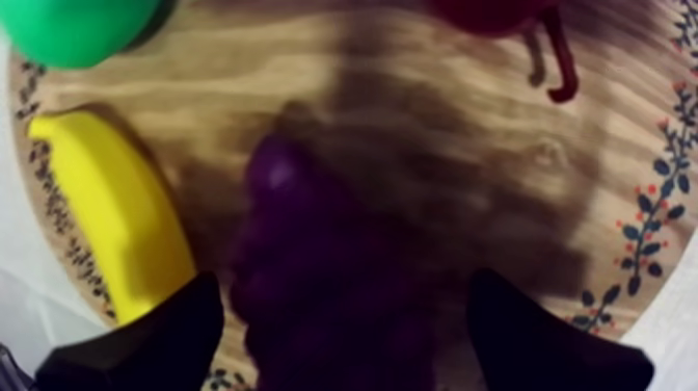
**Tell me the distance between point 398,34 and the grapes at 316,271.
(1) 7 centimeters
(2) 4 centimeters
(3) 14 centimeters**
(1) 7 centimeters

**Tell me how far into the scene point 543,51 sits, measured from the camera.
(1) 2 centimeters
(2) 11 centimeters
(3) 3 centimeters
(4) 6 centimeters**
(2) 11 centimeters

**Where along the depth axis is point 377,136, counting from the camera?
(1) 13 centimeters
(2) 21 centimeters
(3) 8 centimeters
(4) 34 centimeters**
(1) 13 centimeters

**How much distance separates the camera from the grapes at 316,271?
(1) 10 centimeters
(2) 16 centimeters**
(1) 10 centimeters

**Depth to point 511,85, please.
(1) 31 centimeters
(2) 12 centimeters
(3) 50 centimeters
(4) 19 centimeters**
(2) 12 centimeters

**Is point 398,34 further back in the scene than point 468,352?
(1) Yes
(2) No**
(2) No

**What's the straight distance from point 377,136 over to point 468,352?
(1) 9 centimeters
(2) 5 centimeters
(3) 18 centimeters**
(1) 9 centimeters

